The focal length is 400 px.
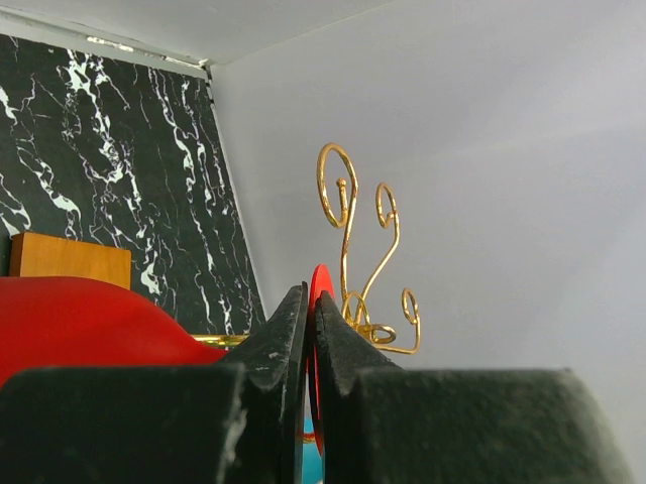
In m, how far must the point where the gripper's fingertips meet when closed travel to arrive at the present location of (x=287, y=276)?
0.620

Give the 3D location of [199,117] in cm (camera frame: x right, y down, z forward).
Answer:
(-19.4, -21.2, 65.7)

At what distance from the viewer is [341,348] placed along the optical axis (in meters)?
0.086

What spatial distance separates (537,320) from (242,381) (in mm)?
677

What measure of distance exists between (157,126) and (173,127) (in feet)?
0.104

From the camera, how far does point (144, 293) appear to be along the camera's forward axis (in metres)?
0.504

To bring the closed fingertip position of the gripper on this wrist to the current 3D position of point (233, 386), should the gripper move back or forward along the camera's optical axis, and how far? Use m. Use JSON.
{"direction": "back", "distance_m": 0.114}

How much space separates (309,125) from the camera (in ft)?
2.278

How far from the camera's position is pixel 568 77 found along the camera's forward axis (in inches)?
21.09

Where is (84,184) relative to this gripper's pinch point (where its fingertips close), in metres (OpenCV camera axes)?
(-0.263, -0.088, 0.299)

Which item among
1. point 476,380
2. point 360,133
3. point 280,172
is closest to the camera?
point 476,380

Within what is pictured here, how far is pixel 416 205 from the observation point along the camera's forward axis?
64.9 centimetres

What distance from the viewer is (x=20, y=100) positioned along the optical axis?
15.62 inches

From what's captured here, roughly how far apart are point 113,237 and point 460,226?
499 mm

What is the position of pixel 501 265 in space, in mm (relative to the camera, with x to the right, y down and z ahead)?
(288, 33, 611)

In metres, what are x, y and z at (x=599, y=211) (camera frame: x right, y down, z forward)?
(0.395, -0.046, 0.543)

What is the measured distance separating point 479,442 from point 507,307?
66.3 cm

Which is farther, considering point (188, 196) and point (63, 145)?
point (188, 196)

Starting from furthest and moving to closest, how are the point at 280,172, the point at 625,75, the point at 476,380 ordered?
1. the point at 280,172
2. the point at 625,75
3. the point at 476,380

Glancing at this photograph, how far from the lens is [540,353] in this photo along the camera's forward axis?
0.618 meters

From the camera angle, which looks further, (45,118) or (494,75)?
(494,75)

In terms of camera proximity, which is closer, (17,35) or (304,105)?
(17,35)

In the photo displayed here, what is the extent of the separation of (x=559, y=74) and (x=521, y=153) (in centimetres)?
11.4

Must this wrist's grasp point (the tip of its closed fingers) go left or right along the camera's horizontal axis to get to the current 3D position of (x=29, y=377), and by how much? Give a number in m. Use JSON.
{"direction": "left", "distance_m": 0.023}

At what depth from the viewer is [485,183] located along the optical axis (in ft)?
1.978

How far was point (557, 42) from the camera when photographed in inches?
21.04

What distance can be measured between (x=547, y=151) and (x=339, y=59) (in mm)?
352
